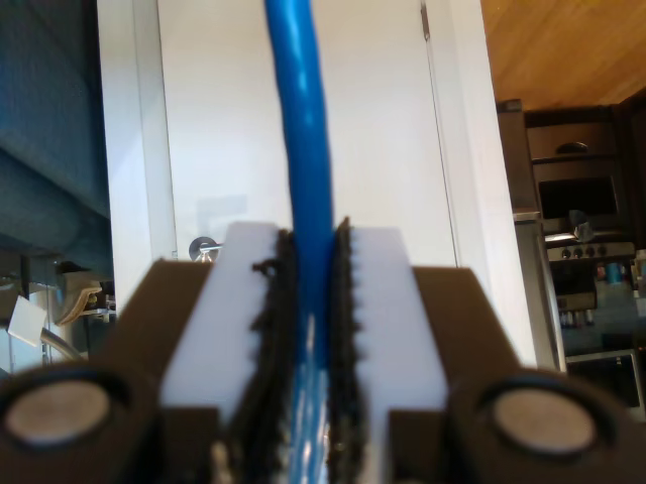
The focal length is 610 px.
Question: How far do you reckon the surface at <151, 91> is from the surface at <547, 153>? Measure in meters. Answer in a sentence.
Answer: I'd say 2.63 m.

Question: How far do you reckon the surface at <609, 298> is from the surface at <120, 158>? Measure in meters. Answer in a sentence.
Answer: I'd say 2.99 m.

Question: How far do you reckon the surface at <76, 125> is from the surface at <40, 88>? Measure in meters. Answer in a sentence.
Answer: I'd say 0.18 m.

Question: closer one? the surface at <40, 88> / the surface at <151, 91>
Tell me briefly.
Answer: The surface at <40, 88>.

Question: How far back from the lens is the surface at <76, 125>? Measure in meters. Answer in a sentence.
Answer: It's about 1.32 m away.

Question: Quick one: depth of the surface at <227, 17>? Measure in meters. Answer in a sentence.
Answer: I'd estimate 1.64 m.

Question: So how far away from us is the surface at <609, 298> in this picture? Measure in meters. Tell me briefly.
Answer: Somewhere near 3.56 m.

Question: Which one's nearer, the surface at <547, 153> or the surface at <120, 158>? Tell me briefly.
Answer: The surface at <120, 158>.

